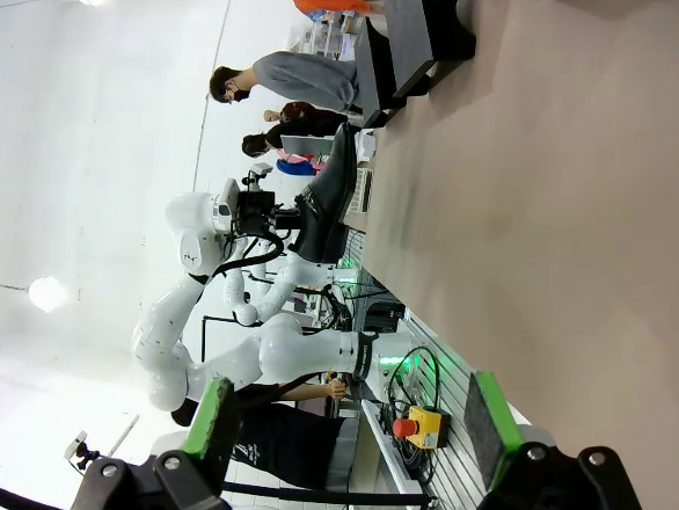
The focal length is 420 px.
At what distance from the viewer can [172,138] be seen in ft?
14.741

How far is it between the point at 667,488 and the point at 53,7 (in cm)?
607.4

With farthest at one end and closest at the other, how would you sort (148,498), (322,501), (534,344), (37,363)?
(37,363), (322,501), (534,344), (148,498)

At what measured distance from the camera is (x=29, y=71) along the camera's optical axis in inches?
148.26

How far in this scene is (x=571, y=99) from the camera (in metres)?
0.296

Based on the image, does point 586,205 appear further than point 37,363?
No

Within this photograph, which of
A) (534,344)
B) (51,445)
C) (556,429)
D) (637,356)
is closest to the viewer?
(637,356)

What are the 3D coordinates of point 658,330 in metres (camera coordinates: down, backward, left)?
(0.042, -0.189, -0.183)

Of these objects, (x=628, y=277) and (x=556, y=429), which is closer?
(x=628, y=277)

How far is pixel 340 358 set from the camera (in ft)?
3.379

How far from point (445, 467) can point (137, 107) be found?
485.9cm

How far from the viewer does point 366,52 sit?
36.70 inches

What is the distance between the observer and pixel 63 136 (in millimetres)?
4055

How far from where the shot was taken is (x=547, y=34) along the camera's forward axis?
0.332 metres

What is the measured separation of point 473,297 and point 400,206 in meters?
0.442

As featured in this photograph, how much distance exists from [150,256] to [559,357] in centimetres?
489.0

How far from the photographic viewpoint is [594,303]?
0.831 feet

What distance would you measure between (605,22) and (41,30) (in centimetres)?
582.5

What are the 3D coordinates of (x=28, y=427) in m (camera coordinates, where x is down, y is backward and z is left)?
(1.540, -2.840, 2.839)

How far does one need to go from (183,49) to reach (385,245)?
4562mm

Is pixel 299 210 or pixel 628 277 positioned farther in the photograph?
pixel 299 210

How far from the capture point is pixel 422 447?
0.766 metres

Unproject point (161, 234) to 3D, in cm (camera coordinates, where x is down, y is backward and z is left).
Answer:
(-24.7, -458.8, 206.6)
